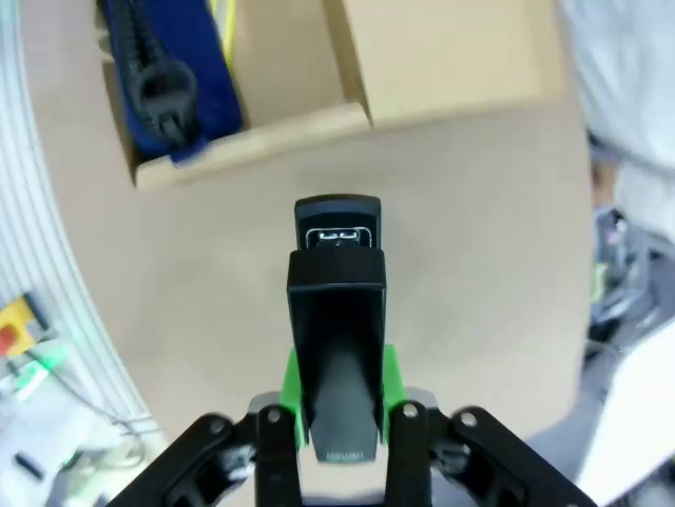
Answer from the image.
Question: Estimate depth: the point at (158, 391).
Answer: 406 millimetres.

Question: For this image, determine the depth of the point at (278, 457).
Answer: 89 millimetres.

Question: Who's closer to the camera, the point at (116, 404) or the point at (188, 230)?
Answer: The point at (188, 230).

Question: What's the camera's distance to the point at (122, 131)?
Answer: 237 millimetres.

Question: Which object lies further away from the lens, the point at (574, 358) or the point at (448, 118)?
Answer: The point at (574, 358).

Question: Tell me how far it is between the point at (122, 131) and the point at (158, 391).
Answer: 306 millimetres.

